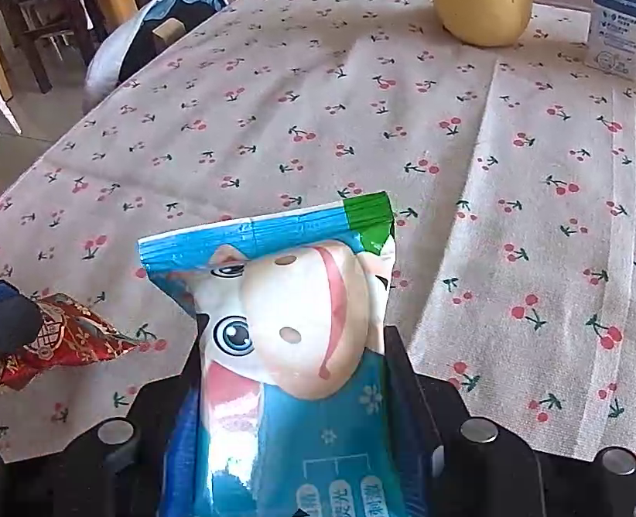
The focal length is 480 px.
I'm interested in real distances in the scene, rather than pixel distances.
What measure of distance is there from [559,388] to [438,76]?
224 millimetres

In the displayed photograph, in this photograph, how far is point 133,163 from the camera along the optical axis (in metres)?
0.288

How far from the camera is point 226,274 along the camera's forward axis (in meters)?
0.112

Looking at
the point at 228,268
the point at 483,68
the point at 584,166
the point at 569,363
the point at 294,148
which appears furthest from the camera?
the point at 483,68

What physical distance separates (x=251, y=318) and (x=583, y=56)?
1.108ft

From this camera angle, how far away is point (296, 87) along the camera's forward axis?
0.313 m

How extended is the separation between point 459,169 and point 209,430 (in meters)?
0.195

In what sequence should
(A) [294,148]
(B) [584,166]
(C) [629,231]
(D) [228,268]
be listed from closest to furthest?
(D) [228,268]
(C) [629,231]
(B) [584,166]
(A) [294,148]

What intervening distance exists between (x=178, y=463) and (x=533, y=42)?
0.372m

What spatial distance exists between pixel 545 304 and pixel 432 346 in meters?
0.052

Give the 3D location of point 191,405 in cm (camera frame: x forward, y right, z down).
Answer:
(9.1, -2.5, 3.0)

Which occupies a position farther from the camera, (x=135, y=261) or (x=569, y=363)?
(x=135, y=261)

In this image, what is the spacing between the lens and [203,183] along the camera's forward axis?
264 mm

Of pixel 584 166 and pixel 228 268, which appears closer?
pixel 228 268

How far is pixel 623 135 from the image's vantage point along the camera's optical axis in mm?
241

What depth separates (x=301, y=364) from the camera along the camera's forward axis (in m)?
0.101

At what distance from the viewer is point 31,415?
0.183 m

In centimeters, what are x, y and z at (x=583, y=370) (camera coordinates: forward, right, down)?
(16.2, 10.4, 4.5)

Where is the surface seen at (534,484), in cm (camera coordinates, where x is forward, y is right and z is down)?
(6.4, 3.4, 3.7)

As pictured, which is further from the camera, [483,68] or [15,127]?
[15,127]

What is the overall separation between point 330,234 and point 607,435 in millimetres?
128

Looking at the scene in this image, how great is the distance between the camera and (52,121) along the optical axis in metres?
1.328

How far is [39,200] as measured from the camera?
11.13 inches
